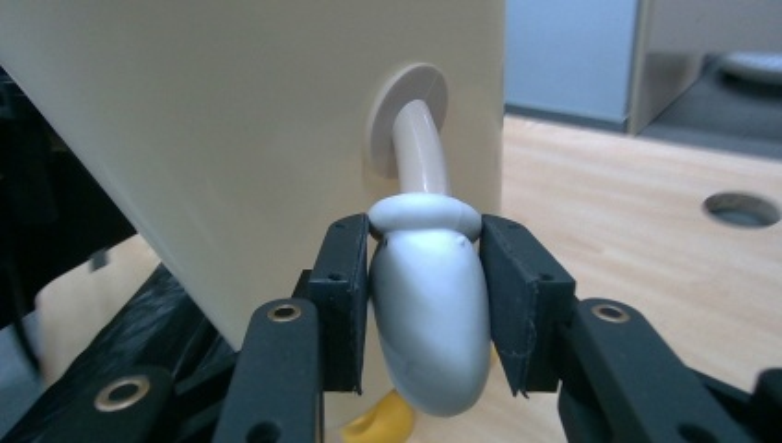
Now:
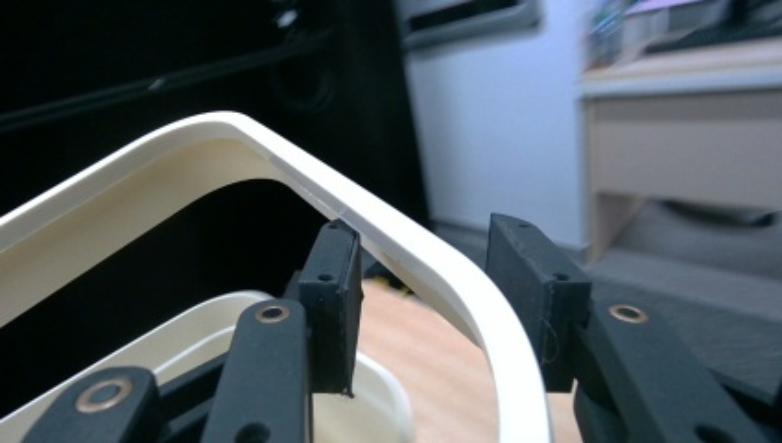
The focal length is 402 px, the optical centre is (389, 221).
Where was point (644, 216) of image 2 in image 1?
[696, 93]
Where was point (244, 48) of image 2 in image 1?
out of view
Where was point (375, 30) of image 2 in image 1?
out of view
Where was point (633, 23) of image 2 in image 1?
out of view
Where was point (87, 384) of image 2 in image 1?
on the gripper
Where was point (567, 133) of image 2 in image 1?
out of view
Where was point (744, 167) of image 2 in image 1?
out of view
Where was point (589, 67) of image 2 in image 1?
out of view
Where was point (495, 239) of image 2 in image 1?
on the gripper
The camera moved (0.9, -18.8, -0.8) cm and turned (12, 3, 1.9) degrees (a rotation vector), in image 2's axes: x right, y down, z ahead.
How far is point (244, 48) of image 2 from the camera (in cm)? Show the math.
Same point in image 1: out of view, so can't triangulate
Depth by eye: about 137.0 cm
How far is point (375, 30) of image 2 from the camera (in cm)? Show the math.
Same point in image 1: out of view, so can't triangulate
Depth by eye: about 146.6 cm
